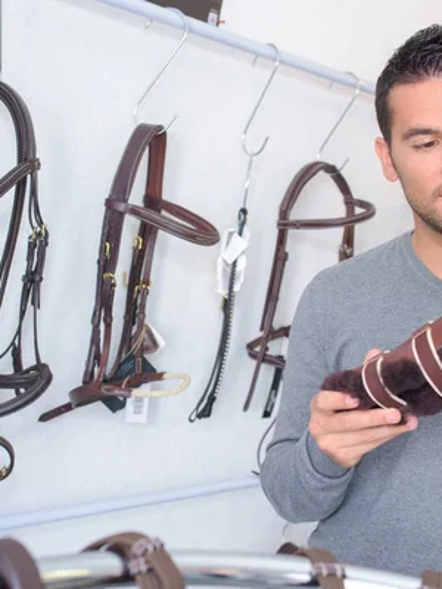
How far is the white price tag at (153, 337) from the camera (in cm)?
135.6
